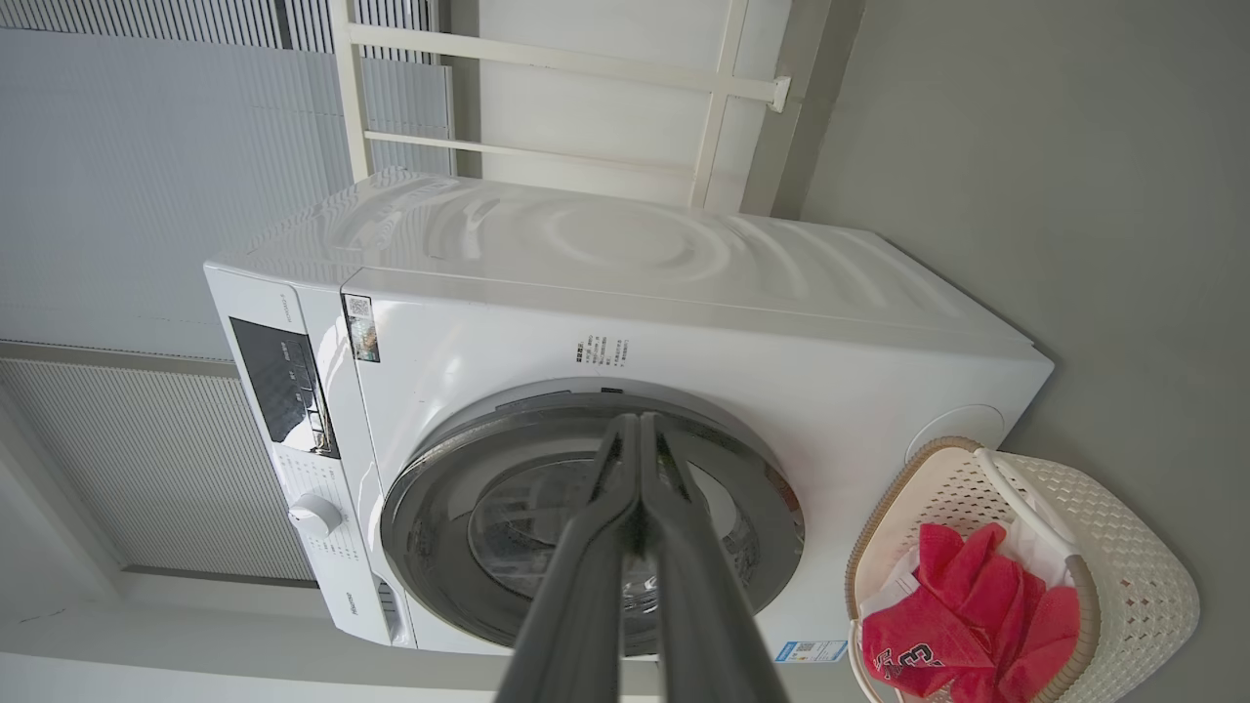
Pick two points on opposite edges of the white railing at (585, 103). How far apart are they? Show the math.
Real size ~ 95.5 cm
Edges: (343, 103), (784, 103)
Size in the image = 784 - 343 = 441 px
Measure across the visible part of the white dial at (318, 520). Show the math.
Real size ~ 5.6 cm
Edges: (297, 499), (331, 533)
Size in the image = sqrt((331 - 297)**2 + (533 - 499)**2) = 48 px
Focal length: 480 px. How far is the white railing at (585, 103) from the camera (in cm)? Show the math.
Distance from the camera = focal length * real size / size in the image = 480 * 95.5 / 441 = 103.9 cm
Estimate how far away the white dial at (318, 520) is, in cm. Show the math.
Distance from the camera = focal length * real size / size in the image = 480 * 5.6 / 48 = 56.0 cm
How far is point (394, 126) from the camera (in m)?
1.112
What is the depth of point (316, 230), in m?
0.507
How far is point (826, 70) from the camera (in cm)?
95.9
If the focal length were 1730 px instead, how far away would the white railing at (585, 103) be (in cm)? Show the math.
Distance from the camera = focal length * real size / size in the image = 1730 * 95.5 / 441 = 374.6 cm
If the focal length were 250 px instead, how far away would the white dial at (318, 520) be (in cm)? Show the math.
Distance from the camera = focal length * real size / size in the image = 250 * 5.6 / 48 = 29.2 cm
